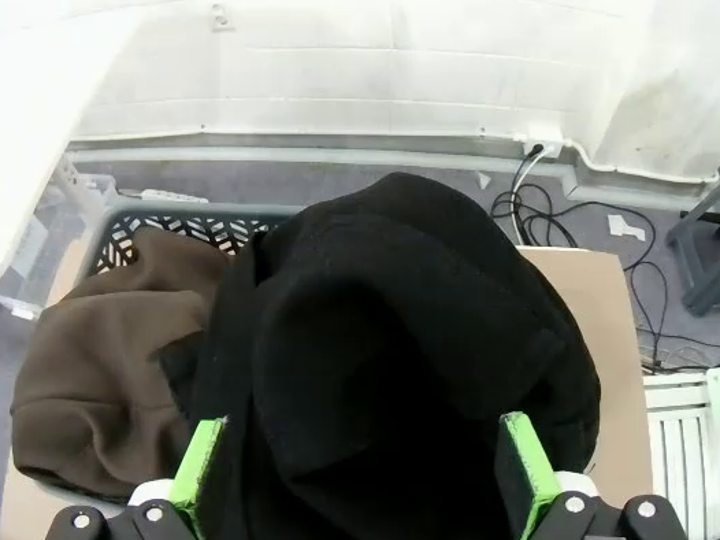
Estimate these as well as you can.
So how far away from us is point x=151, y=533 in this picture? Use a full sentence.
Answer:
Along the camera's viewing axis, point x=151, y=533 is 8 cm out.
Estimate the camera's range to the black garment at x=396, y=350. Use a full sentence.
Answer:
In camera coordinates, the black garment at x=396, y=350 has a depth of 17 cm.
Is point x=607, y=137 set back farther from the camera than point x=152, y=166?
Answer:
No.
